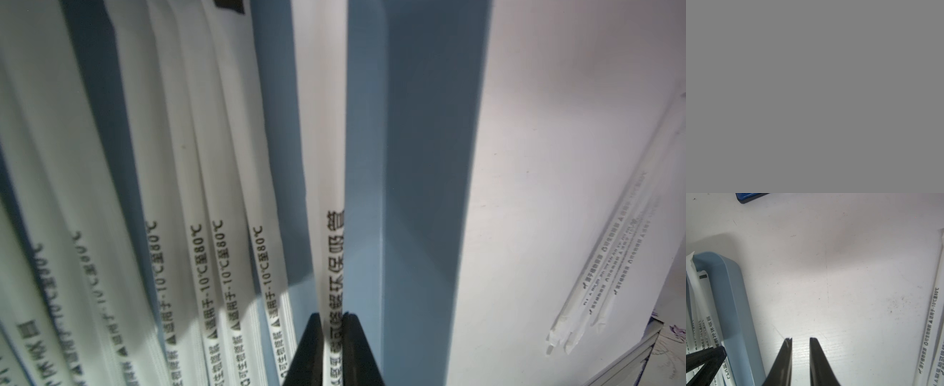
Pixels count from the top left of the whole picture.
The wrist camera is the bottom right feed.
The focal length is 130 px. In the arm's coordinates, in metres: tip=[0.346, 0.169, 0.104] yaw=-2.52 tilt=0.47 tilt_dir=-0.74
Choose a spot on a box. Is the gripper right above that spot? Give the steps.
Box: pixel (738, 297)
Where the gripper would land: (804, 309)
Gap right in the picture ≈ -0.090 m
Gap up in the picture ≈ 0.018 m
Picture right, in the arm's axes = (cos(yaw), sin(yaw)) = (cos(-2.52), sin(-2.52)) = (-0.813, -0.582)
Picture up, in the arm's axes = (-sin(yaw), cos(yaw)) = (0.582, -0.813)
Move = gap right * picture right + gap up * picture up = -0.090 * (-0.813, -0.582) + 0.018 * (0.582, -0.813) = (0.084, 0.038) m
Goal = tip + move = (0.346, 0.169) + (0.084, 0.038) = (0.430, 0.207) m
Distance to move = sqrt(0.084^2 + 0.038^2) = 0.092 m
Lined up (within 0.02 m)? 0.092 >= 0.02, so no
